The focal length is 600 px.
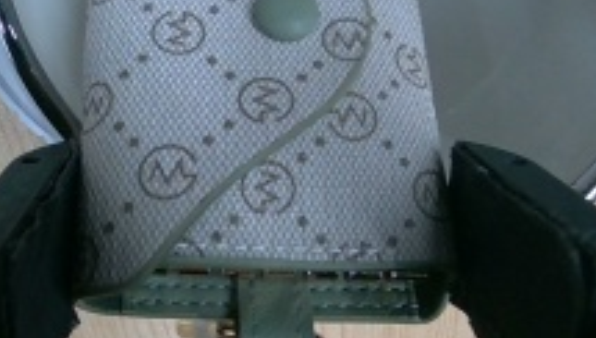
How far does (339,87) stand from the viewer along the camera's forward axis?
8.7cm

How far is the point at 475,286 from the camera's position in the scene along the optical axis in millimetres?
90

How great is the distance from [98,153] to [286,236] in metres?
0.03

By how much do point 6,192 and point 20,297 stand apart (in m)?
0.01

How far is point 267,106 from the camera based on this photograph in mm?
85

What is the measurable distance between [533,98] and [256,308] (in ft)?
0.25

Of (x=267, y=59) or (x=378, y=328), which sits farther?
(x=378, y=328)

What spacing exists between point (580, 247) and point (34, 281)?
62 millimetres

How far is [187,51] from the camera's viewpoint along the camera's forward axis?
8.4cm

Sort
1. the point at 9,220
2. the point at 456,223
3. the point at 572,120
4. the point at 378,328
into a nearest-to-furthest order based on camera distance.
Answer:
the point at 9,220 → the point at 456,223 → the point at 572,120 → the point at 378,328

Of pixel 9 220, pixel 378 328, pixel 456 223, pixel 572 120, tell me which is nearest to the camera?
pixel 9 220

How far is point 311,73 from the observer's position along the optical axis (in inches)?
3.41

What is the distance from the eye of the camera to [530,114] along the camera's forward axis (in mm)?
125

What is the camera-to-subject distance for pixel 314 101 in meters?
0.09

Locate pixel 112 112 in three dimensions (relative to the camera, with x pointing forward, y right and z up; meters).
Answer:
(0.082, -0.026, 0.008)

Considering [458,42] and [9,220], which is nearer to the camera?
[9,220]

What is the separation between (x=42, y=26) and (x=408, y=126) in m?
0.06

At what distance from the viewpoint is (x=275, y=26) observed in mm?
85

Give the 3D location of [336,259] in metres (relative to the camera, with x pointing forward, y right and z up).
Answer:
(0.084, 0.005, -0.012)

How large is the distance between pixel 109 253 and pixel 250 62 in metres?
0.03

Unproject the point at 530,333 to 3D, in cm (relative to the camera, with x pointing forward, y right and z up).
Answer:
(7.9, 2.8, -2.0)

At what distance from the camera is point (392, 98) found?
0.09m

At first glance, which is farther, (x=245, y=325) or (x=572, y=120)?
(x=572, y=120)
